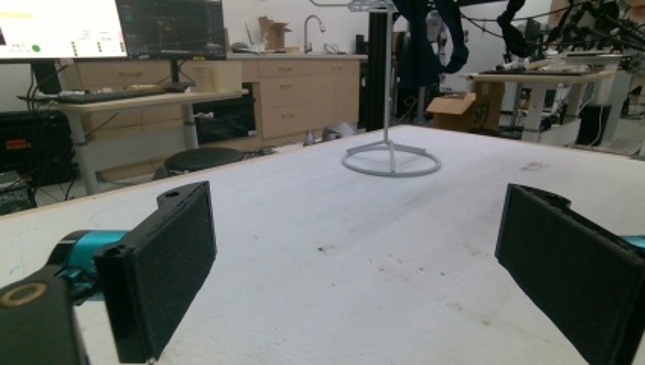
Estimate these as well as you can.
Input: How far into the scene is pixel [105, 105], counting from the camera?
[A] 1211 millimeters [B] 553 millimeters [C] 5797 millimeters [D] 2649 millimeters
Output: [A]
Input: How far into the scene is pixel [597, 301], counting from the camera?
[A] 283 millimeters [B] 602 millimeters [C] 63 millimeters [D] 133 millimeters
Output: [C]
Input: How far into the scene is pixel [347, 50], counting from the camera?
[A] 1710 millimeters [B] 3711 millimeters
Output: [B]
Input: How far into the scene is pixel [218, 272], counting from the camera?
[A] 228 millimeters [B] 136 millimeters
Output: [A]
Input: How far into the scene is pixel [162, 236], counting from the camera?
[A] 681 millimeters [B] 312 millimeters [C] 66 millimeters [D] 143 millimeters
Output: [C]
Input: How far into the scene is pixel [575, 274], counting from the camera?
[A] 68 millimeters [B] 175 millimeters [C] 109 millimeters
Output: [A]
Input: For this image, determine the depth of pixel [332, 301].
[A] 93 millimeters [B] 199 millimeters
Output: [B]
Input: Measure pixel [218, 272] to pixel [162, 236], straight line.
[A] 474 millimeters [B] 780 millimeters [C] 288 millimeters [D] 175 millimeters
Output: [D]
